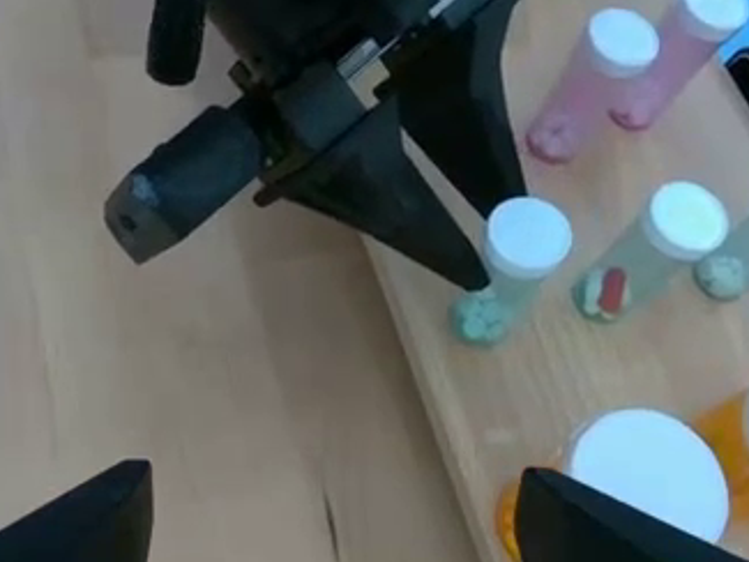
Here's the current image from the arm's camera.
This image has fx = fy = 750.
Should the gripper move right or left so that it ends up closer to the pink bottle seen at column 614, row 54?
right
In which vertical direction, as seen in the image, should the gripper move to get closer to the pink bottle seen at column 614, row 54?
up
